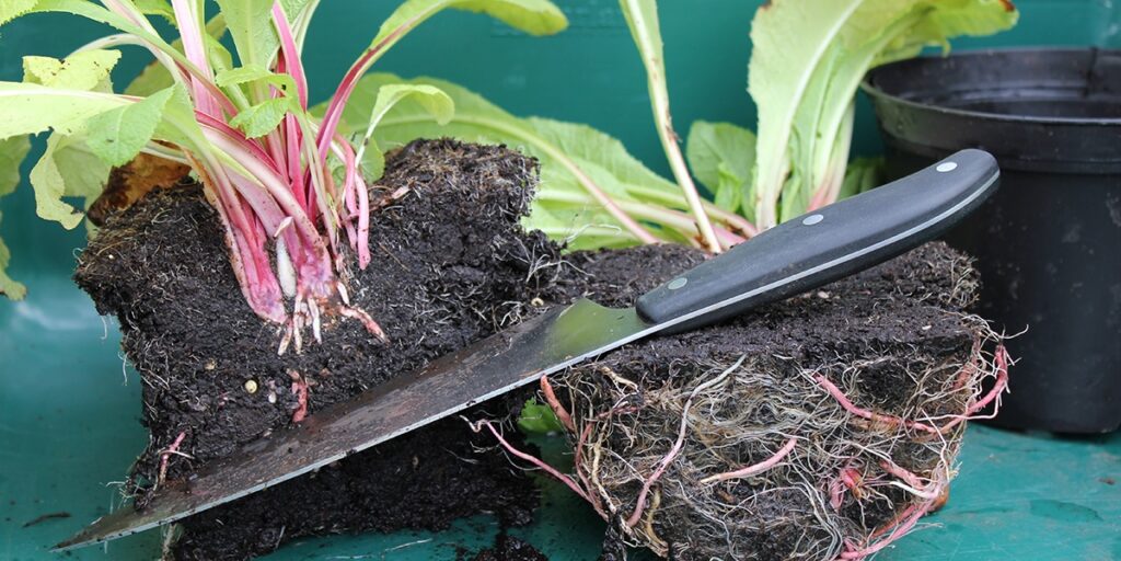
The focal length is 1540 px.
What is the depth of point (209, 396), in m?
0.472
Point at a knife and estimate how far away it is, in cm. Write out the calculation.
Location: (587, 338)
Endpoints: (55, 547), (996, 176)
Apparent size = √((996 − 55)² + (547 − 176)²) = 1011 px
True size ≈ 30.5 cm
Distance from the camera = focal length × true size ÷ apparent size = 1540 × 30.5 ÷ 1011 = 46.5 cm
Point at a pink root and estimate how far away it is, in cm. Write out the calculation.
Location: (532, 460)
Endpoints: (476, 423), (593, 503)
Apparent size = √((593 − 476)² + (503 − 423)²) = 142 px
True size ≈ 4.3 cm
Distance from the camera = focal length × true size ÷ apparent size = 1540 × 4.3 ÷ 142 = 46.6 cm
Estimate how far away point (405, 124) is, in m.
0.587
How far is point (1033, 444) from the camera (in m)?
0.583
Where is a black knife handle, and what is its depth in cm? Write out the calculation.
Location: (828, 243)
Endpoints: (646, 318), (998, 170)
Apparent size = √((998 − 646)² + (318 − 170)²) = 382 px
True size ≈ 11.5 cm
Distance from the camera = focal length × true size ÷ apparent size = 1540 × 11.5 ÷ 382 = 46.4 cm
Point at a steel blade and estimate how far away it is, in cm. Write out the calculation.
Location: (386, 412)
Endpoints: (55, 547), (634, 309)
Apparent size = √((634 − 55)² + (547 − 309)²) = 626 px
True size ≈ 18.9 cm
Distance from the camera = focal length × true size ÷ apparent size = 1540 × 18.9 ÷ 626 = 46.5 cm
